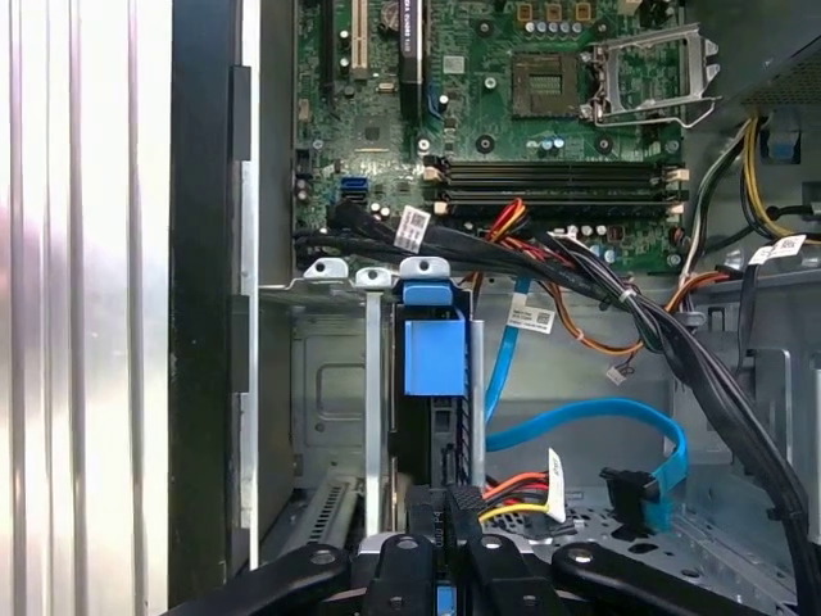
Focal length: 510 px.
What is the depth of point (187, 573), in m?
0.160
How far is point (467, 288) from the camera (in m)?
0.272
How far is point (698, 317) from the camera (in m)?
0.288
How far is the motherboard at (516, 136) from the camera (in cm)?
32.5
